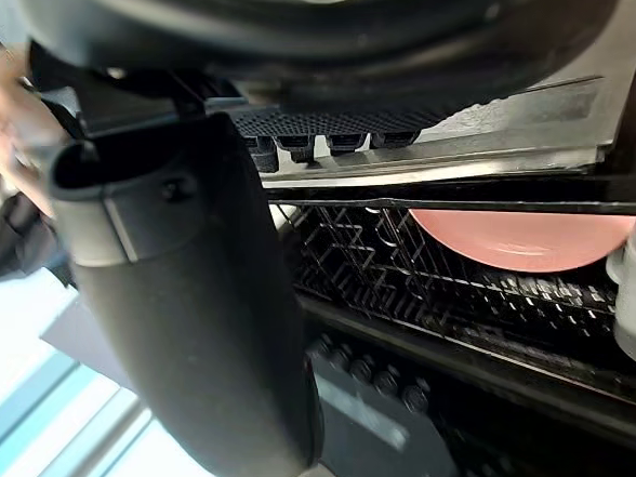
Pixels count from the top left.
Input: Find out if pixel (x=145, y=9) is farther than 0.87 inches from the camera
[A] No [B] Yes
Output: [B]
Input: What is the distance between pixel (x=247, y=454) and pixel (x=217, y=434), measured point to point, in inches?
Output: 0.4 inches
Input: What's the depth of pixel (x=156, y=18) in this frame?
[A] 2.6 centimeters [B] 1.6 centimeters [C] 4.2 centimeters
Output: [C]
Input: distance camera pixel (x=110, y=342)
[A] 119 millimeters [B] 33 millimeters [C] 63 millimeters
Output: [C]
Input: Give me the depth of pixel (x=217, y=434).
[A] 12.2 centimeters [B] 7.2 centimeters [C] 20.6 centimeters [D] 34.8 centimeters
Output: [B]
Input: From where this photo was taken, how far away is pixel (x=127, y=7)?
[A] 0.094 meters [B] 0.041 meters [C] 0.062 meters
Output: [B]
